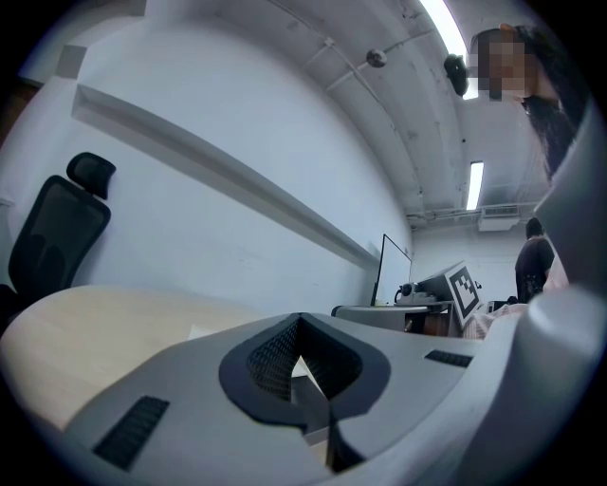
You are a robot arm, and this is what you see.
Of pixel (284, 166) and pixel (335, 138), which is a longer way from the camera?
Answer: pixel (335, 138)
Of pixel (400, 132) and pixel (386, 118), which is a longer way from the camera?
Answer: pixel (400, 132)
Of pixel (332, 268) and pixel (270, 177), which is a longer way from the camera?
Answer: pixel (332, 268)
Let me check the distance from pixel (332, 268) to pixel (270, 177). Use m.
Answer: 0.96
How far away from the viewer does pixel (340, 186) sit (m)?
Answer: 1.24
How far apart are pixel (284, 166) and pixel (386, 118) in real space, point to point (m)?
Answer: 1.61
